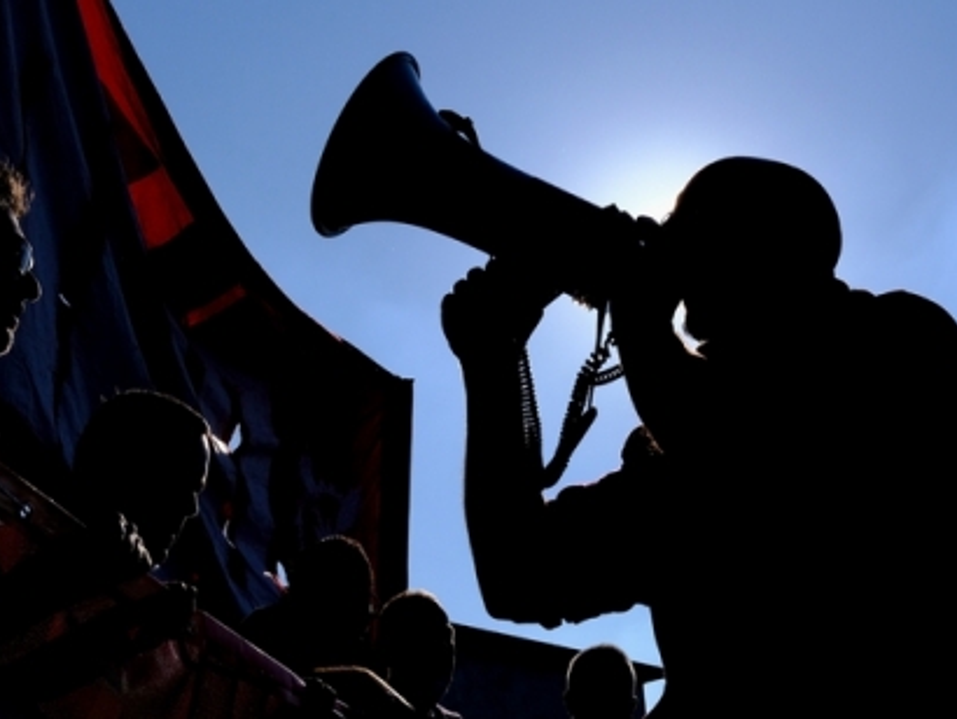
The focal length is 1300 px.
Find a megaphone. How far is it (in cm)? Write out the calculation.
Position in the image: (458, 187)
Edges: (334, 129), (624, 260)
Size in the image = √((624 − 334)² + (260 − 129)²) = 318 px
Real size ≈ 35.3 cm
Depth = focal length × real size ÷ size in the image = 1300 × 35.3 ÷ 318 = 144.3 cm
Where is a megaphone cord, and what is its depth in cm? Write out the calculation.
Position in the image: (582, 400)
Edges: (547, 489), (605, 309)
Size in the image = √((605 − 547)² + (489 − 309)²) = 189 px
Real size ≈ 18.6 cm
Depth = focal length × real size ÷ size in the image = 1300 × 18.6 ÷ 189 = 127.9 cm
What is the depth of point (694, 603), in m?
0.886
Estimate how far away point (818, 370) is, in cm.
91.9
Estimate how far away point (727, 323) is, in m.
1.006
